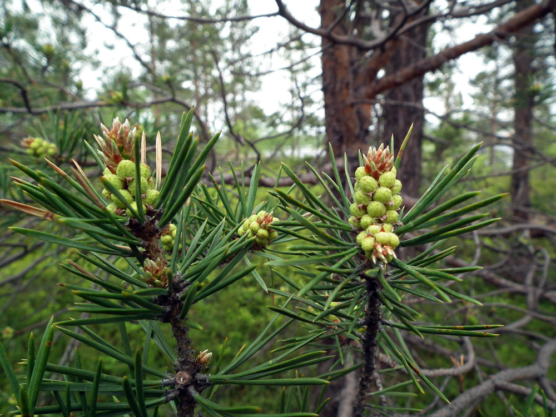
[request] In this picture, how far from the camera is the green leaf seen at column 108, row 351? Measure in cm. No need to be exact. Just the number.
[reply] 11
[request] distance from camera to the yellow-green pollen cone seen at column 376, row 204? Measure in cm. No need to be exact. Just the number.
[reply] 11
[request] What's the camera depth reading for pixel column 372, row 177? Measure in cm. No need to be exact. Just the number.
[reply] 11
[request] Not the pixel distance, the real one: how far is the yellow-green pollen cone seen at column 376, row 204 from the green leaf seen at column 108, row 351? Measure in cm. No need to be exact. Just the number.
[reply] 10
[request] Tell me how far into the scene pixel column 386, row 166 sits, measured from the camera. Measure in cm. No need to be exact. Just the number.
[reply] 11
